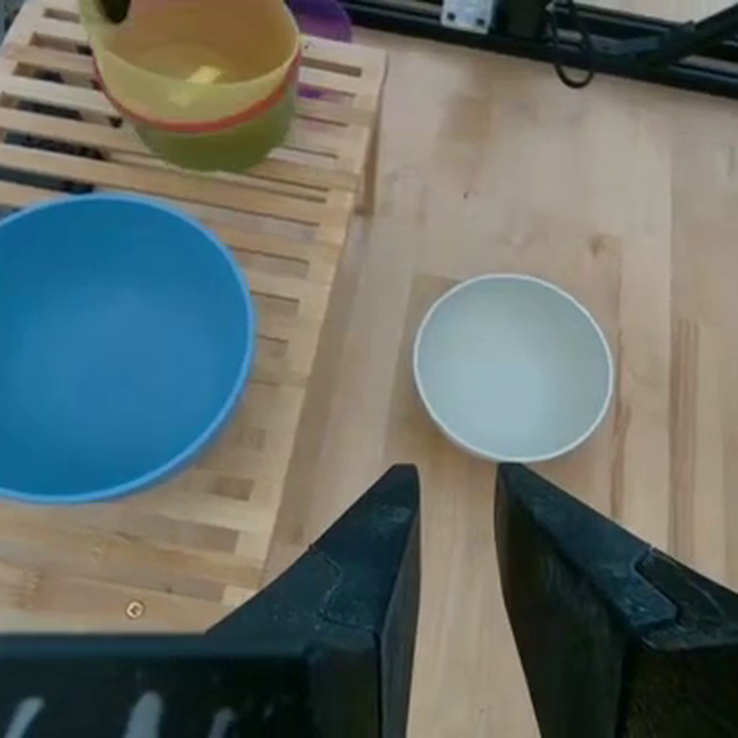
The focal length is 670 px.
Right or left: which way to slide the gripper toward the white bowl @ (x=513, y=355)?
right
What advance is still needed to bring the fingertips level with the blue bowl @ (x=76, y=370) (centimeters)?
21.6cm
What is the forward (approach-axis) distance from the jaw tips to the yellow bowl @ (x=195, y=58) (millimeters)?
364mm
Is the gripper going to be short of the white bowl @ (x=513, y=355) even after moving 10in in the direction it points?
yes
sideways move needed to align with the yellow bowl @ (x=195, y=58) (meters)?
left: 0.143m
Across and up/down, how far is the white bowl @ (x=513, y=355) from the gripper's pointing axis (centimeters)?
right: 7.8cm, down: 11.5cm
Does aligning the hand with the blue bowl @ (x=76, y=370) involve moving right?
no
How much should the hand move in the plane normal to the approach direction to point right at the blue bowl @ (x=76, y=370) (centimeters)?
left: 17.5cm, down: 5.5cm
